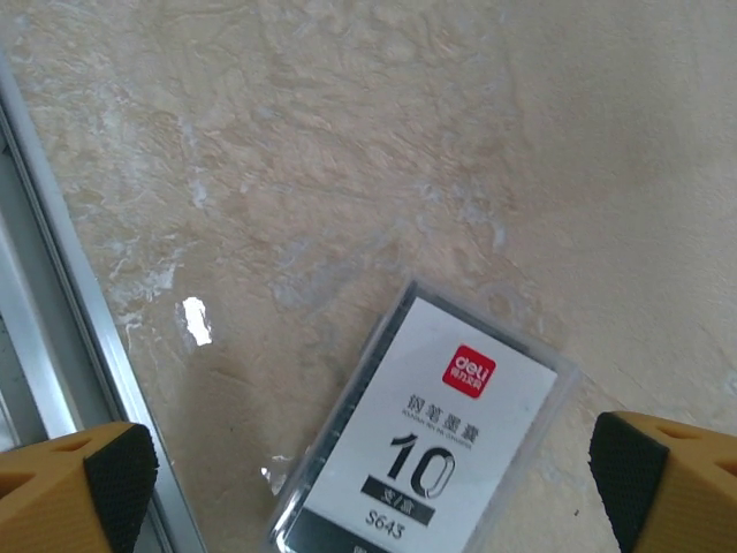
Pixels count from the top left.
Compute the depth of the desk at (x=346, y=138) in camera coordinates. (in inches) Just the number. 5.3
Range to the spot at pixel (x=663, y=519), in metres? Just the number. 0.072
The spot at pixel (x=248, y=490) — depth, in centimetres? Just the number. 13.4
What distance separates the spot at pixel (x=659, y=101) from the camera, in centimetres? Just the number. 13.6
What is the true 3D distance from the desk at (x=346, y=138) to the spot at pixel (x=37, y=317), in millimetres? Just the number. 103
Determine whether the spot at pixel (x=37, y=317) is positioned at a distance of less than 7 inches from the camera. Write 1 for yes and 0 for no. 1
